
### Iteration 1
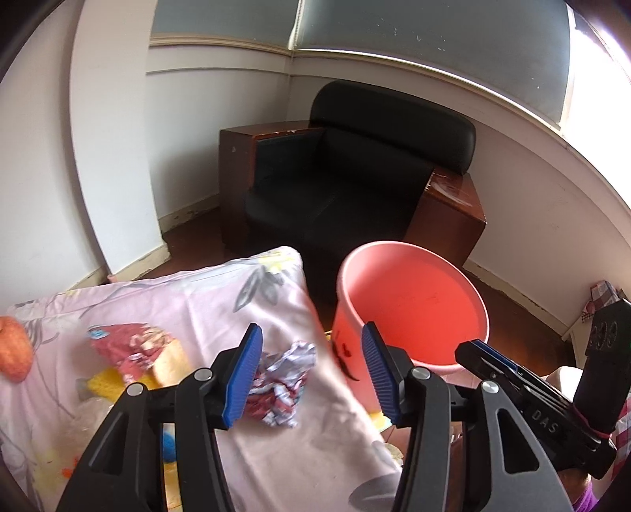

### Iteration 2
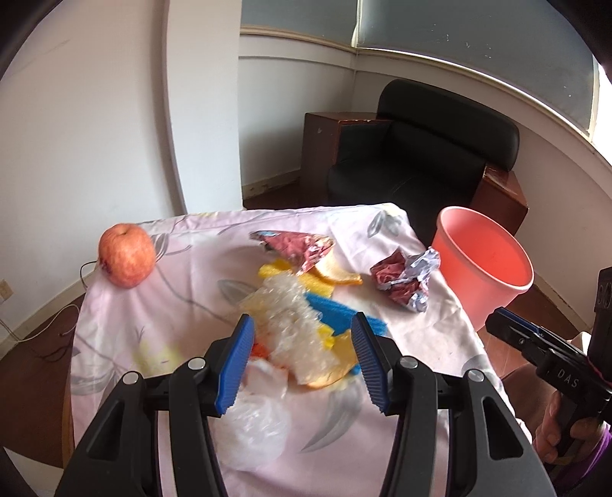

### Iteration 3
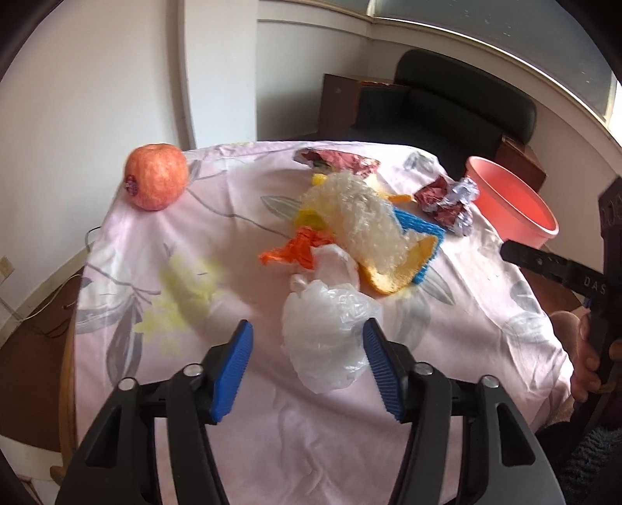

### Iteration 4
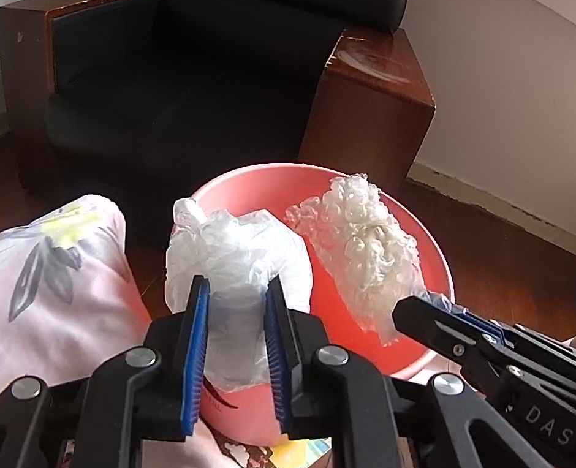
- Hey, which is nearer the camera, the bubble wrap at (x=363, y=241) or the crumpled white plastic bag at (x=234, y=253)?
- The crumpled white plastic bag.
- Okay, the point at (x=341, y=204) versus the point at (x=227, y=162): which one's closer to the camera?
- The point at (x=341, y=204).
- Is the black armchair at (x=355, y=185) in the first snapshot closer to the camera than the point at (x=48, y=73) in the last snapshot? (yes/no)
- No.
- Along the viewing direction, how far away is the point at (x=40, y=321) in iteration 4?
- 21.2cm.
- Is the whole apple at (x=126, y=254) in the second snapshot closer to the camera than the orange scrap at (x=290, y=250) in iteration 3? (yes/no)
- No.
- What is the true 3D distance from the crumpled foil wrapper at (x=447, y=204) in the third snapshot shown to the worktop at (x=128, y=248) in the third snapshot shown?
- 36.3cm.
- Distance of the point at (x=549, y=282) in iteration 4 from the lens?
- 118.1cm.
